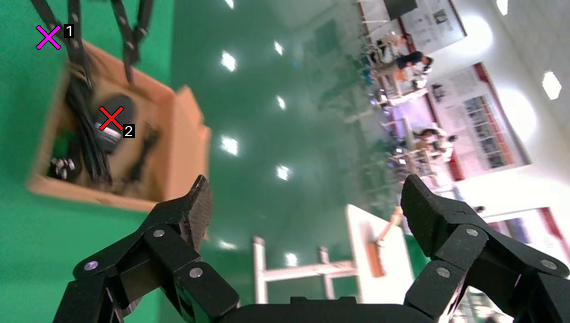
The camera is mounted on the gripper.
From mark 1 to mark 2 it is 14.7 cm.
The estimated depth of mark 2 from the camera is 46.9 cm.
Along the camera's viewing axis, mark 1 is 44.3 cm out.
